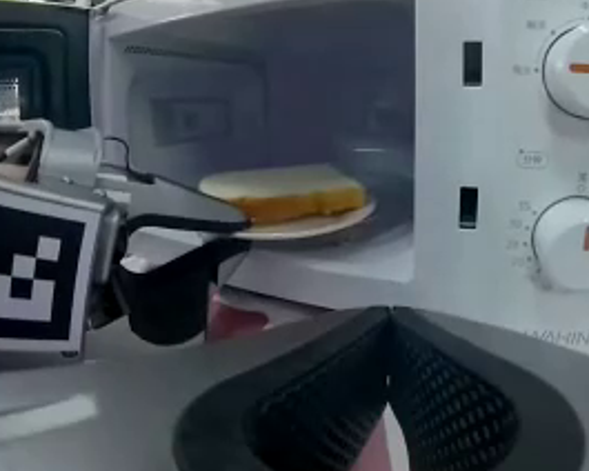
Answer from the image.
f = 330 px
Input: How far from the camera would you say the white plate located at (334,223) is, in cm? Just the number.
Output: 24.7
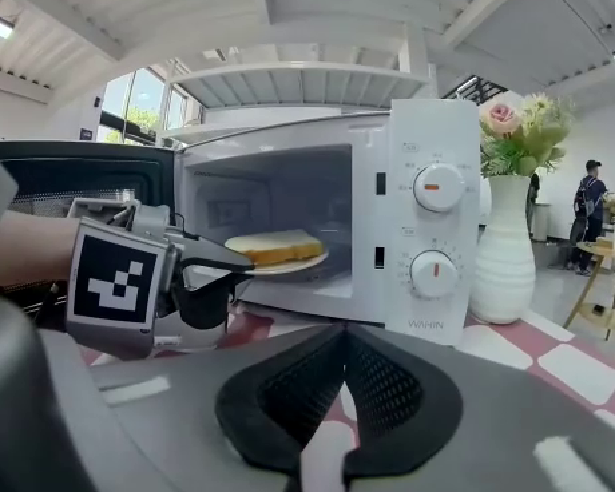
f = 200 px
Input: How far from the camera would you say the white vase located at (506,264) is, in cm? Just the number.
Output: 17.5
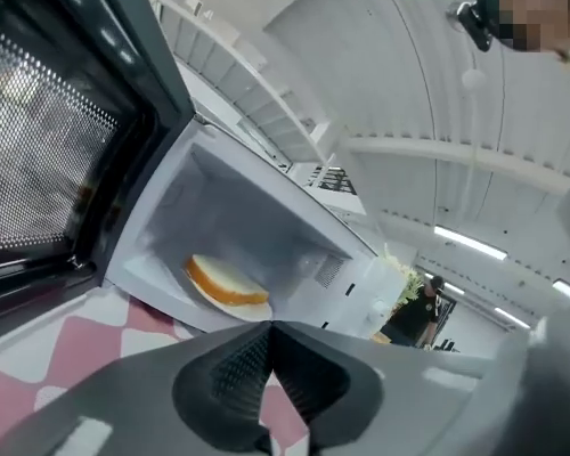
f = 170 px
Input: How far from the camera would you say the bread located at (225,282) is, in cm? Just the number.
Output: 21.9
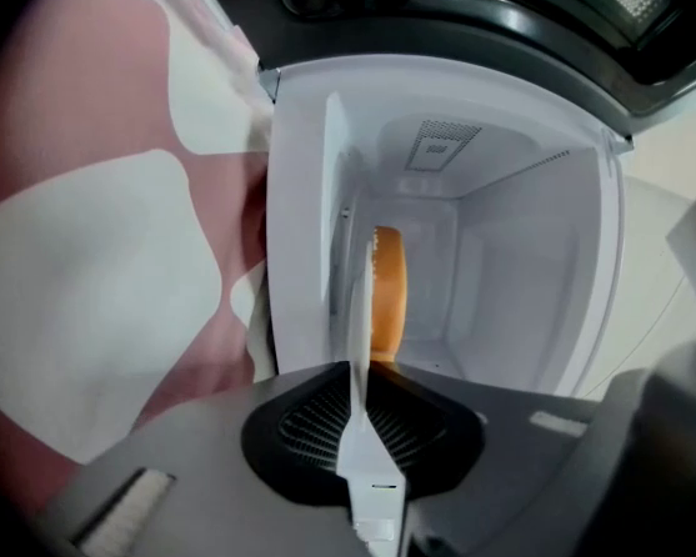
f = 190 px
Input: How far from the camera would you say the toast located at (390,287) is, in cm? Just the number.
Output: 11.1
